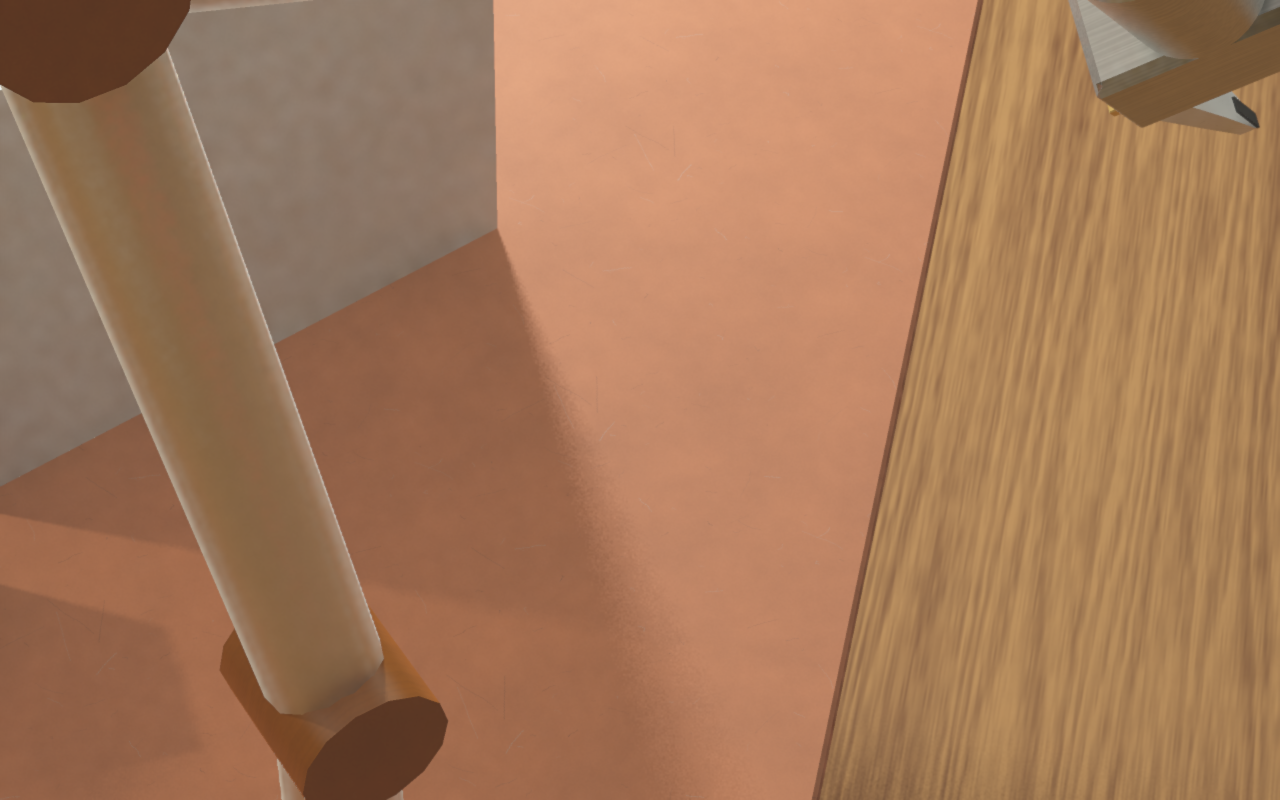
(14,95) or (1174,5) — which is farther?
(1174,5)

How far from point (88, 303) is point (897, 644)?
102.4cm

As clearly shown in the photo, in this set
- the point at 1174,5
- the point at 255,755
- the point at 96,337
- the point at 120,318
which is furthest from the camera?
the point at 96,337

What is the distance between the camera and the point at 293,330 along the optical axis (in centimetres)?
135.2

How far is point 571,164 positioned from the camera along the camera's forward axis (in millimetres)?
1438

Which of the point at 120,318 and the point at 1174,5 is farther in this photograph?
the point at 1174,5

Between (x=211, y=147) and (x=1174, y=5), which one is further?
(x=211, y=147)

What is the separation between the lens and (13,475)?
1286 millimetres

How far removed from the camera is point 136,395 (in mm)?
828

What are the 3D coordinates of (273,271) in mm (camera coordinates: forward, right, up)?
(1316, -171, 60)

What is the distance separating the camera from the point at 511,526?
1.276m

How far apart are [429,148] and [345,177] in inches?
1.89

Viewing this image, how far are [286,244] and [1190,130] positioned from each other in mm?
1410

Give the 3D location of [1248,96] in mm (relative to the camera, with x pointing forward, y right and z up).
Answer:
(2578, 555, 277)

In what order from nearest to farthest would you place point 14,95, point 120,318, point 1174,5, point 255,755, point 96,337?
point 14,95 → point 120,318 → point 1174,5 → point 255,755 → point 96,337

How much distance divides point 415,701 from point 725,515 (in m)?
0.347

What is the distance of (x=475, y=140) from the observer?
1.352m

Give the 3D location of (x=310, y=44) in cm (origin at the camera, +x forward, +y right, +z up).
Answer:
(123.8, -14.4, 15.6)

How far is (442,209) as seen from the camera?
1.369m

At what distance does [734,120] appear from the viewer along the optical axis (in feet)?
4.803

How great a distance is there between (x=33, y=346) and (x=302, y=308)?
0.150 metres

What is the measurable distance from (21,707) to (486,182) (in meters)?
0.350

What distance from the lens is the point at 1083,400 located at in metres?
2.319
